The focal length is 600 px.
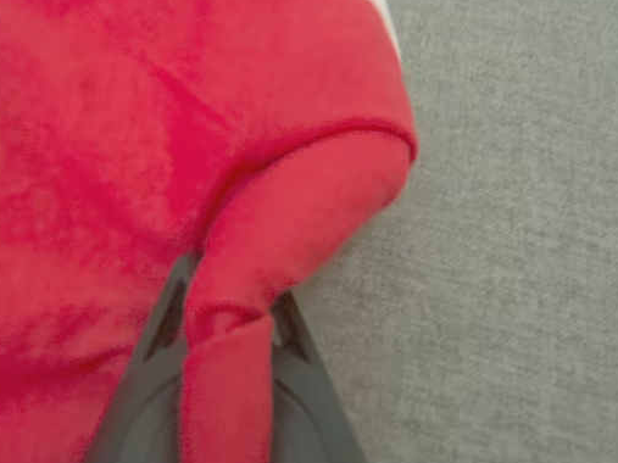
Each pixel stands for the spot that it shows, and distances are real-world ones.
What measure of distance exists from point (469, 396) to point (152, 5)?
100mm

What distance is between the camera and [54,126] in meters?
0.109

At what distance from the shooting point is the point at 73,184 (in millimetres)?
105

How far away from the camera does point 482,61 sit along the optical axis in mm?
153

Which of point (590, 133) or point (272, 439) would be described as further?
point (590, 133)

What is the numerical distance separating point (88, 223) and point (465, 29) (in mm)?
110

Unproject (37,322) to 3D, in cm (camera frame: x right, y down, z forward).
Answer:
(-4.3, 1.4, 9.1)

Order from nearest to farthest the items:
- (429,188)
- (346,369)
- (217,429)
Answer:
(217,429)
(346,369)
(429,188)

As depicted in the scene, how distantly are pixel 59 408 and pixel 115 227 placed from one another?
3.1 cm

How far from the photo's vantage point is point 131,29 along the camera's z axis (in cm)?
12.4

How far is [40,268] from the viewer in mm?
96

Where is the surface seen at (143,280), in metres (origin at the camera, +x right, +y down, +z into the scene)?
(-0.028, 0.008, 0.099)

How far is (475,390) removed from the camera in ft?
0.349

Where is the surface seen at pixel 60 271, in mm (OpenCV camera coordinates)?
(-41, 7, 97)

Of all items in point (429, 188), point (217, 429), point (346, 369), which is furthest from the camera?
point (429, 188)

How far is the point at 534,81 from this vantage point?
0.152 m

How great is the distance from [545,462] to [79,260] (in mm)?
83

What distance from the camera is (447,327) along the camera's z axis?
0.366 ft

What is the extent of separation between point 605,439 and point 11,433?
0.095m

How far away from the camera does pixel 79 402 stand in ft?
0.292

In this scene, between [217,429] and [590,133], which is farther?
[590,133]

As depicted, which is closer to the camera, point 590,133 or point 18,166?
point 18,166

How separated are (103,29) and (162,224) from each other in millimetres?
51
